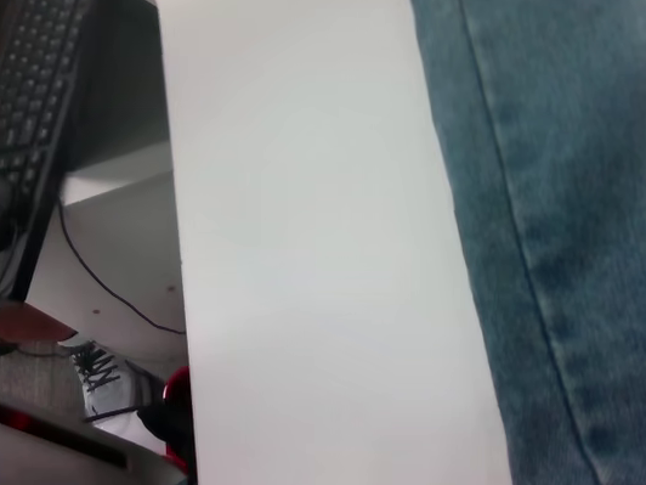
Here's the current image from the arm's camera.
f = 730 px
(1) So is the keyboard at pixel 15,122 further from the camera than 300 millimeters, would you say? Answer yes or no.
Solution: Yes
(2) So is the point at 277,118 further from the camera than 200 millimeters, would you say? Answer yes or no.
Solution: Yes
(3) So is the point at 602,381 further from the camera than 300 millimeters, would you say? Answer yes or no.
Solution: No
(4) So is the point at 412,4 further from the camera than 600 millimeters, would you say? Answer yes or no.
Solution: No
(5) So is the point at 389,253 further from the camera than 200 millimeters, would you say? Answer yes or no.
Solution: Yes
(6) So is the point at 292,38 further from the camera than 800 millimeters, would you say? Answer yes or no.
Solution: No
